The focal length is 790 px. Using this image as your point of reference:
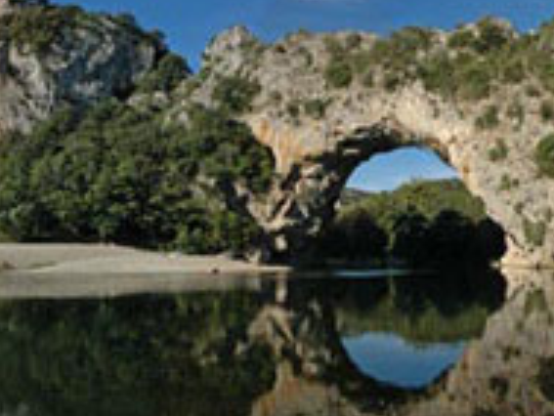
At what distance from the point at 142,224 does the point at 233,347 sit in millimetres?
58124

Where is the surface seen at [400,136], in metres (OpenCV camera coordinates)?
(11.48, -6.74, 74.91)

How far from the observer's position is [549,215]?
64.8 meters

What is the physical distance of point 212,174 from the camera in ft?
250

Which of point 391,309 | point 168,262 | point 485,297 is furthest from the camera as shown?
point 168,262

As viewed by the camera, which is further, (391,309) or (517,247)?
(517,247)

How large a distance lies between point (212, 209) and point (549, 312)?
52885 millimetres

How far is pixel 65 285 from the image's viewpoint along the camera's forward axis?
150 ft

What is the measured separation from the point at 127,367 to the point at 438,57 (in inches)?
2508

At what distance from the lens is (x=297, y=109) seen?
76.6 metres

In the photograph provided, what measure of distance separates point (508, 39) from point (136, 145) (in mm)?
37255

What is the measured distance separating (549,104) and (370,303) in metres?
41.1

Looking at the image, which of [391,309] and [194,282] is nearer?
[391,309]

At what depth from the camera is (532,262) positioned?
6597 cm

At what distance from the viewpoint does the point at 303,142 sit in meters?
76.2

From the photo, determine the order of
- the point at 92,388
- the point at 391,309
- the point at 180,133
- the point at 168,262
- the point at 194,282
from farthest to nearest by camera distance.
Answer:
the point at 180,133 > the point at 168,262 > the point at 194,282 > the point at 391,309 > the point at 92,388

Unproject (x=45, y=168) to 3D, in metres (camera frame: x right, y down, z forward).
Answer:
(-23.29, -3.96, 79.14)

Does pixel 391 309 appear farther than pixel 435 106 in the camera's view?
No

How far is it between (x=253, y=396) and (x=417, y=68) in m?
64.0

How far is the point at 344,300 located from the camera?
34.1 m

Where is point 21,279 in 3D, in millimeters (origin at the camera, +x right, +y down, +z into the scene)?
(-17173, 4823, 52908)

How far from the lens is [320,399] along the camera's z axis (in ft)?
40.0

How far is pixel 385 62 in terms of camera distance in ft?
244
